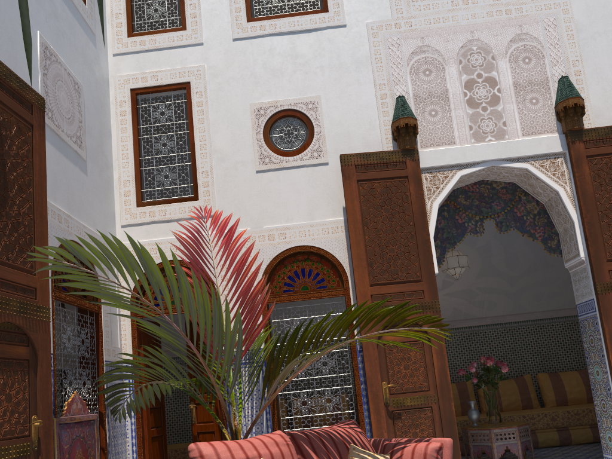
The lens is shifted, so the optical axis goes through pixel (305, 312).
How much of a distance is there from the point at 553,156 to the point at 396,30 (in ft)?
5.05

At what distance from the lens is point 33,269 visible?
253cm

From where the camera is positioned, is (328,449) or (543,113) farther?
(543,113)

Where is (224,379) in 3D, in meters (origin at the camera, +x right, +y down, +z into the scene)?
(-0.47, 0.39, 2.99)

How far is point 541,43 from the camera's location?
3.97 m

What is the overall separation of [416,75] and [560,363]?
3632 mm

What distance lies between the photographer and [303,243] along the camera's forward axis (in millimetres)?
3832

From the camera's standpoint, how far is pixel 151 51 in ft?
13.6

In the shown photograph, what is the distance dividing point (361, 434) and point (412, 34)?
308cm

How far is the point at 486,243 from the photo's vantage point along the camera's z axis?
6.11m

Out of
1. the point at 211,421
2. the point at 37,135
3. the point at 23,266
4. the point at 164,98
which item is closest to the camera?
the point at 23,266

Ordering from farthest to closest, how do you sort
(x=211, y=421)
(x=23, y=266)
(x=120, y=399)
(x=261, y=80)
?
1. (x=261, y=80)
2. (x=211, y=421)
3. (x=120, y=399)
4. (x=23, y=266)

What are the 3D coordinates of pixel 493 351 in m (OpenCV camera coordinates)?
(2.13, 0.44, 5.92)

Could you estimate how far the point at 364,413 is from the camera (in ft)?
11.9

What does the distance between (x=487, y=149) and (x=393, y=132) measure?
706 mm

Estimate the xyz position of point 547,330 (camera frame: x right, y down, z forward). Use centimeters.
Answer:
(273, 21, 592)

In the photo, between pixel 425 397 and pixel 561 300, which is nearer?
pixel 425 397

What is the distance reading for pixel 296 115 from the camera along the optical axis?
13.1 ft

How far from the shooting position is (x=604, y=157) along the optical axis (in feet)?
12.3

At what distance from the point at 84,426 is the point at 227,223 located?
56.2 inches

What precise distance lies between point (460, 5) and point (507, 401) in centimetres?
377

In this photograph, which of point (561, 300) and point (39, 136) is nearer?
point (39, 136)

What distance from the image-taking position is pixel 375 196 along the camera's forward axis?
3.77 metres
